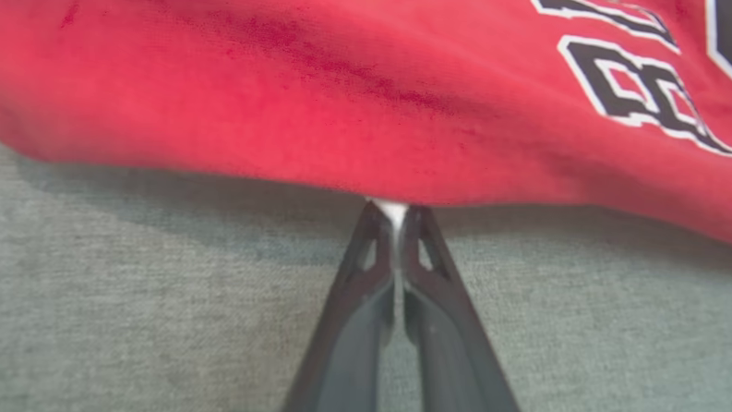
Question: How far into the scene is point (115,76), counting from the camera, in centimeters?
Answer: 9.7 cm

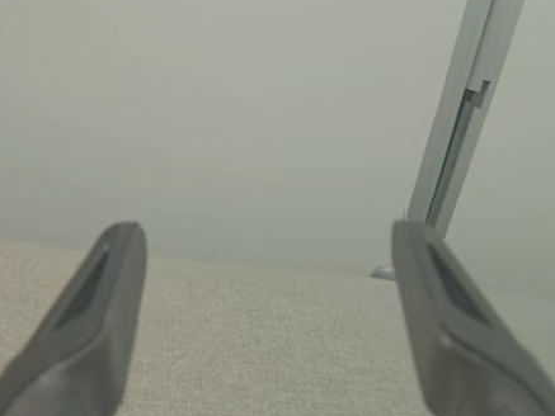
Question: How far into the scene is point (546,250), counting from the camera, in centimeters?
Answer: 87.3 cm

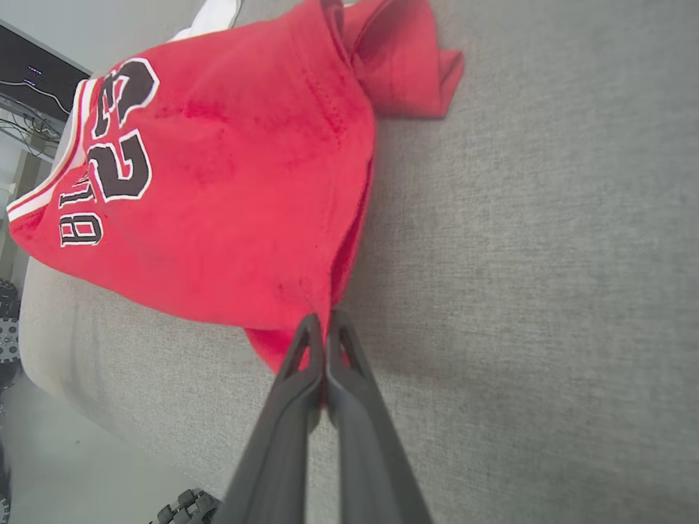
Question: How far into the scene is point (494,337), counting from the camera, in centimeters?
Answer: 11.3 cm

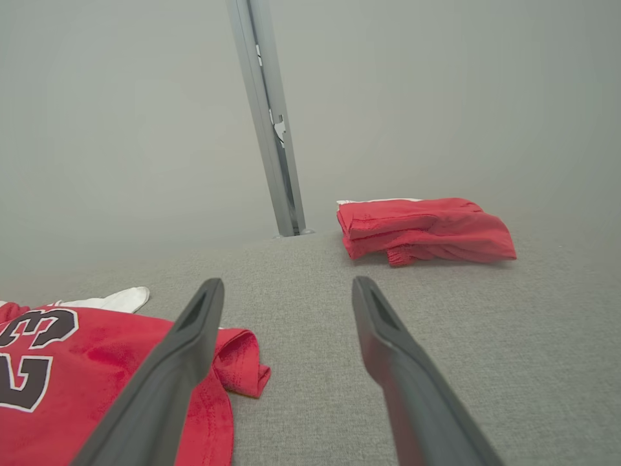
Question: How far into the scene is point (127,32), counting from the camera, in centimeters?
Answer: 59.6 cm

